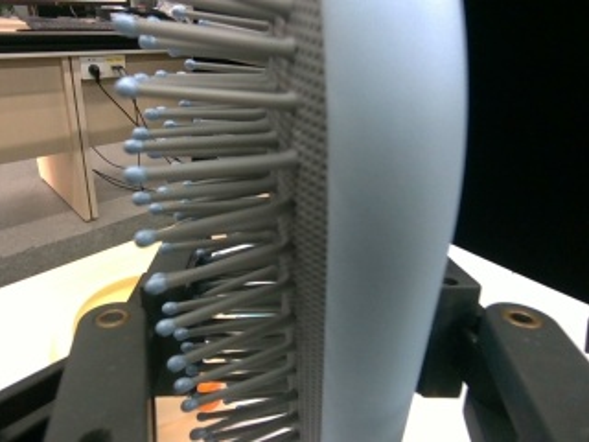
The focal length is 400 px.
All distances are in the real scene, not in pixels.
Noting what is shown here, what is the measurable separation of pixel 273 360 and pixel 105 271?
1.348 feet

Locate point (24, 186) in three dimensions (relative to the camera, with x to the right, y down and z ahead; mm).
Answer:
(-1361, -172, 1891)

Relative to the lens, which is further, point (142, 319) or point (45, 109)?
point (45, 109)

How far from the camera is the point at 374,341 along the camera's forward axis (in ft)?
0.189

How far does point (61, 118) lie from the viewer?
145.3 cm

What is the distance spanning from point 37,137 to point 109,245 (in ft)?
1.617

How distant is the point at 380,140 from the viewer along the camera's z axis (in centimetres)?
4.7

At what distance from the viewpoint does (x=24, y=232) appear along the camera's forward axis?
1555mm

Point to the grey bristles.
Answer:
(227, 229)

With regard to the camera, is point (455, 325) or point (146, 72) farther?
point (146, 72)

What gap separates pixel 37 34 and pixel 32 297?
0.798 m

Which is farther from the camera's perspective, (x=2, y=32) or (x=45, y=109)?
(x=45, y=109)

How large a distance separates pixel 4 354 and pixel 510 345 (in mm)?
359

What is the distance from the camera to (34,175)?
2.009m

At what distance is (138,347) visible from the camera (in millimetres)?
62

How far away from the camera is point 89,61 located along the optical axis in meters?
1.441

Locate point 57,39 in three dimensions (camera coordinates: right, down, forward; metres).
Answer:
(-0.577, -0.443, 0.921)

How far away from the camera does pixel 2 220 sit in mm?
1620
